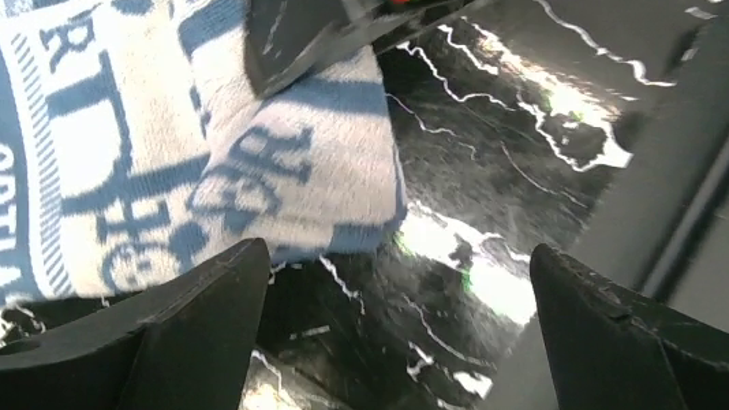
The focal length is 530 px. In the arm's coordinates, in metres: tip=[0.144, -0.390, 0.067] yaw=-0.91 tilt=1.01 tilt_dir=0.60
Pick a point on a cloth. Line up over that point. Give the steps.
Cloth: at (126, 153)
Spot straight below the gripper: (385, 262)
Gap right in the image ~ -0.096 m
Gap up in the image ~ 0.038 m
Image right, in the arm's axes = (cos(yaw), sin(yaw)) = (cos(-0.91), sin(-0.91)) = (0.614, -0.790)
Image up, in the arm's axes = (-sin(yaw), cos(yaw)) = (0.790, 0.614)
Move = gap right * image right + gap up * image up = -0.096 * (0.614, -0.790) + 0.038 * (0.790, 0.614) = (-0.029, 0.099) m
Goal = tip + move = (0.144, -0.390) + (-0.029, 0.099) = (0.115, -0.291) m
Distance to move = sqrt((-0.029)**2 + 0.099**2) = 0.103 m
Already lined up (within 0.02 m)? 0.103 >= 0.02, so no
